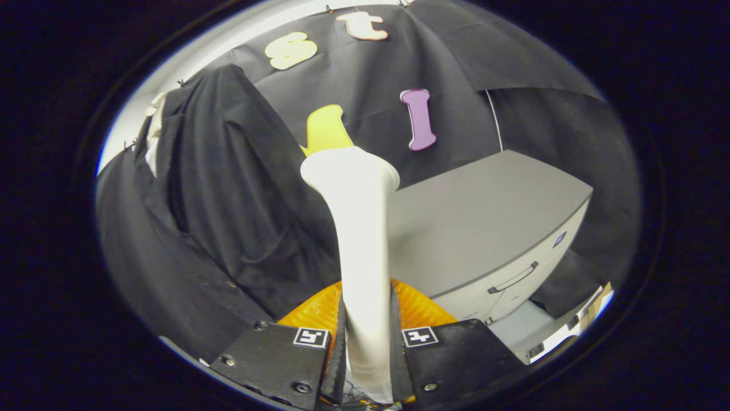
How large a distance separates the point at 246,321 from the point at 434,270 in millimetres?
452

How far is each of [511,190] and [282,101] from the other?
765mm

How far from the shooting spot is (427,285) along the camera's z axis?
0.696ft

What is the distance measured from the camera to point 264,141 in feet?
0.635

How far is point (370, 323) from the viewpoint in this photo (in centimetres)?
9.4

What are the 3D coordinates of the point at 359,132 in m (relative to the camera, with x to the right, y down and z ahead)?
(-0.041, -0.317, 0.620)

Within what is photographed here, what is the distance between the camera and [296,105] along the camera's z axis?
0.520m

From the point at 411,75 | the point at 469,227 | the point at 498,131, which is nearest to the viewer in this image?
the point at 469,227

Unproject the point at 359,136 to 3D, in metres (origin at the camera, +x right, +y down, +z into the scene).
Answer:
(-0.039, -0.303, 0.627)

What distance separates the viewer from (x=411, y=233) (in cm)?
32.3

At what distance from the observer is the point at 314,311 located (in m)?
0.089

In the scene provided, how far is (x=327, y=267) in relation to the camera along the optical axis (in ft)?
0.902

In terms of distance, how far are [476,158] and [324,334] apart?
0.879 meters

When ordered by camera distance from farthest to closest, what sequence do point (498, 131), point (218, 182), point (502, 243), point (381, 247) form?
point (498, 131)
point (502, 243)
point (218, 182)
point (381, 247)

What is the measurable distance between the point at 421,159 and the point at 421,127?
16.0cm

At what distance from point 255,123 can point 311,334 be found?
254 millimetres

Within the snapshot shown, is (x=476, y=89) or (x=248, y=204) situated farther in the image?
(x=476, y=89)

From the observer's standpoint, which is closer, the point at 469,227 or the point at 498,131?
the point at 469,227

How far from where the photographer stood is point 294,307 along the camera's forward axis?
275 mm

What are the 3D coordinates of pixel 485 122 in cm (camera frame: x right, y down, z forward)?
(51.1, -43.6, 60.4)

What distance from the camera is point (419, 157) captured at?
72.2 cm

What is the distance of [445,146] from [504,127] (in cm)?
31.9

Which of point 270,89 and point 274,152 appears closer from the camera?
point 274,152
